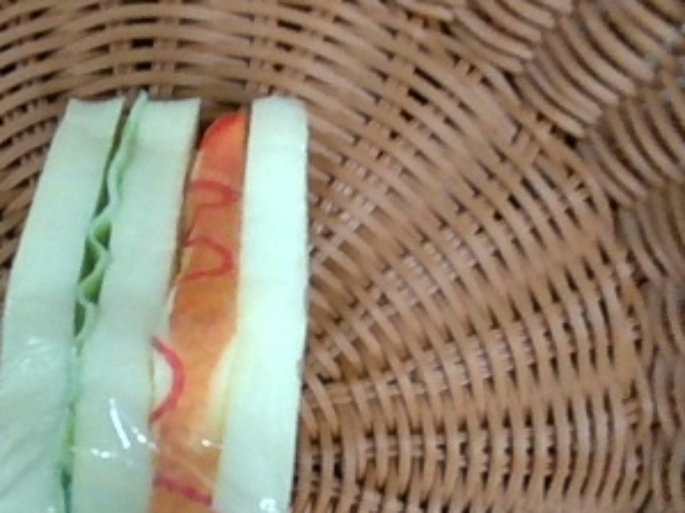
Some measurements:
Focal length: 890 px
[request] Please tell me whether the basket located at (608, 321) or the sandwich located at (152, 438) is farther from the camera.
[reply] The basket
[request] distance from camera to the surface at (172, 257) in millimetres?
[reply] About 144 millimetres
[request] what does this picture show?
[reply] a wrapped sandwich with white bread and green and orange filling sits at the left side of a brown woven basket.
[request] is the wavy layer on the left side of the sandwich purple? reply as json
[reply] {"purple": false, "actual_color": "green"}
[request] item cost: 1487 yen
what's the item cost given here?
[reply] 1487 yen
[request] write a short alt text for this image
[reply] a plastic-wrapped sandwich in a brown wicker basket.
